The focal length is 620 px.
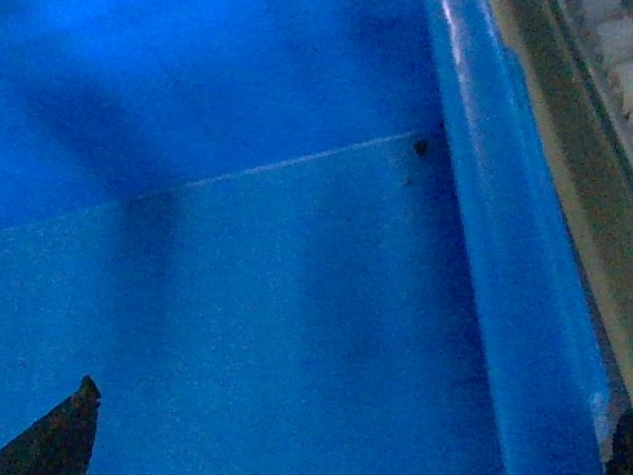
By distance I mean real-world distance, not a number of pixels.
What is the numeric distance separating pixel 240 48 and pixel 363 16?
58 mm

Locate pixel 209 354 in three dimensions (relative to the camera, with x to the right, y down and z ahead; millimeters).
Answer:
(-55, 60, 314)

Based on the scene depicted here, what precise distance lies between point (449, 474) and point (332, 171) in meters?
0.167

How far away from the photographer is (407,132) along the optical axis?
1.128ft

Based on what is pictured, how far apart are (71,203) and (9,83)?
0.324ft

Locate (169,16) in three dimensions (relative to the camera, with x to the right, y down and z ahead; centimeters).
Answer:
(-6.5, -9.8, 27.4)

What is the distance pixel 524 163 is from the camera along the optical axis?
0.128 m

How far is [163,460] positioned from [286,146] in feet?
0.586

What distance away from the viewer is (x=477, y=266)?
0.116 meters

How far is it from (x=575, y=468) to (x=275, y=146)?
278 mm

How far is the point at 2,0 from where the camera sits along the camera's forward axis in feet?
0.874

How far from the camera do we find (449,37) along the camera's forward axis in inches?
6.17

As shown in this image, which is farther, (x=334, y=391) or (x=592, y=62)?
(x=592, y=62)

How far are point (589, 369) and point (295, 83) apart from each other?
9.48 inches

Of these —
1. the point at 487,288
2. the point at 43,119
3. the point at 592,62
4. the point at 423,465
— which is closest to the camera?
the point at 487,288

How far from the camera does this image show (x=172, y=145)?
1.133 ft

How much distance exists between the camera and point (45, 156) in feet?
1.143

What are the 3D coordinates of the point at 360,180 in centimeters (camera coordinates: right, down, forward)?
(2.3, -3.0, 33.5)

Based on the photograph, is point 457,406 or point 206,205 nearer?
point 457,406

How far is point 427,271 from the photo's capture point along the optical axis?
0.993 ft

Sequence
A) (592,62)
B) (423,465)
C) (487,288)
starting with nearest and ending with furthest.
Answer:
1. (487,288)
2. (423,465)
3. (592,62)

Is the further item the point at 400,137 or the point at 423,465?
the point at 400,137

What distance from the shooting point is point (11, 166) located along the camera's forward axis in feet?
1.165
